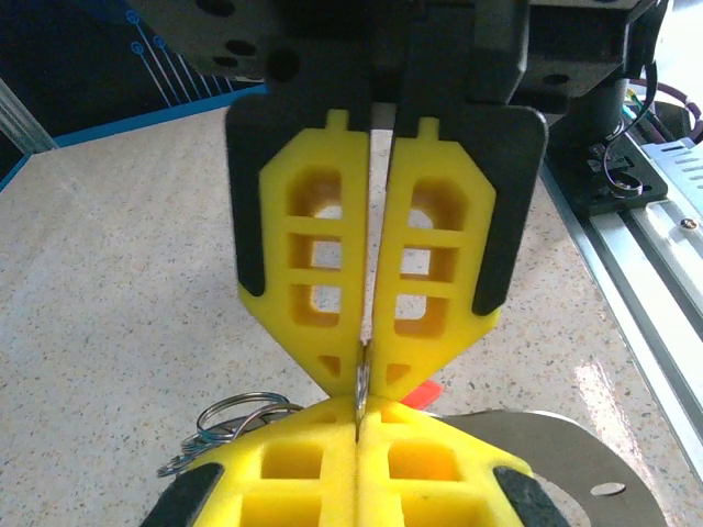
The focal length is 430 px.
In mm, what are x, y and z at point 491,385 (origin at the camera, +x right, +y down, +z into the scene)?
(87, 77, 266)

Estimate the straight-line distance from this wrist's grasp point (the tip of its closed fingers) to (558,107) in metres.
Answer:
0.093

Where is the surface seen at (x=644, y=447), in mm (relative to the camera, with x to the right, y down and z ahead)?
(156, 98, 225)

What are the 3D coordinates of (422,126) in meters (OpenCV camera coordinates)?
(0.012, -0.023, 0.073)

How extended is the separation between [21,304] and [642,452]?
538 mm

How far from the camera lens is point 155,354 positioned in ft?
1.141

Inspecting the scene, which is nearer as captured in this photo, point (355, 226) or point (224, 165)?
point (355, 226)

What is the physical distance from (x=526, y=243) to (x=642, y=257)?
0.254 ft

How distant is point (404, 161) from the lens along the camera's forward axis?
0.075m

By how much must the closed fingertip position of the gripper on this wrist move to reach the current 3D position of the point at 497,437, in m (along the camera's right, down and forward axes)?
(0.037, 0.011, 0.018)

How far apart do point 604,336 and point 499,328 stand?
64 millimetres

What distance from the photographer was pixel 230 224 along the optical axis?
0.439 metres

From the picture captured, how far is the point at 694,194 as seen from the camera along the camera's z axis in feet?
1.062

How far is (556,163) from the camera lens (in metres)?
0.373

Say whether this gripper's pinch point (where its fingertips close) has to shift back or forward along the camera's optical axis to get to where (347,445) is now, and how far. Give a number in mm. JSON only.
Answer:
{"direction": "back", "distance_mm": 23}

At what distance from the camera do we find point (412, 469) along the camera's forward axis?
0.073m

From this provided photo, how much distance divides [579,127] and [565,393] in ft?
0.754

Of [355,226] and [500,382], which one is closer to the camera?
[355,226]

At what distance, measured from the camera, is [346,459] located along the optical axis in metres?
0.066

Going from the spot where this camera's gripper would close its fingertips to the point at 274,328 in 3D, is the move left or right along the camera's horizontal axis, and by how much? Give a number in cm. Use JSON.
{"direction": "left", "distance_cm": 1.7}

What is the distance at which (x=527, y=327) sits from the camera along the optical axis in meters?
0.286

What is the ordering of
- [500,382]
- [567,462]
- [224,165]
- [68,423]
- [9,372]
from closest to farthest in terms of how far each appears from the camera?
[567,462] < [500,382] < [68,423] < [9,372] < [224,165]

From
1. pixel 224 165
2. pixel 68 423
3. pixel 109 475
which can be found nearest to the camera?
pixel 109 475

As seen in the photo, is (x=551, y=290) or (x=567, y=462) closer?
(x=567, y=462)

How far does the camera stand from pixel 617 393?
245 mm

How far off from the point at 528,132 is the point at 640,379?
24.1 cm

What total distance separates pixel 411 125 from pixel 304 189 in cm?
2.4
